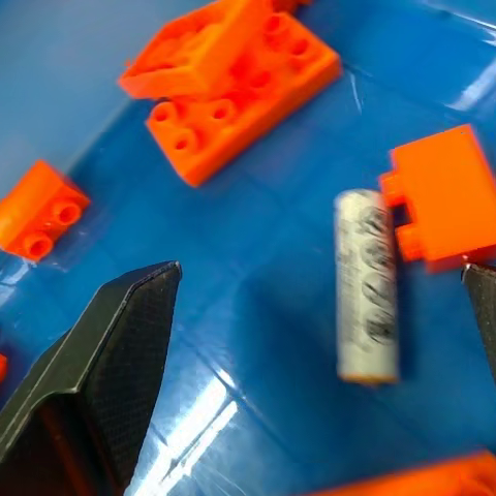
Width of the battery please. (in inches)

0.6 inches

What would the battery measure tip to tip?
(1) 3.3 inches
(2) 1.2 inches
(3) 2.0 inches

3

So how far away from us is the orange brick located at x=442, y=178 in this picture?
(1) 2.2 inches
(2) 1.2 inches
(3) 4.0 inches

3

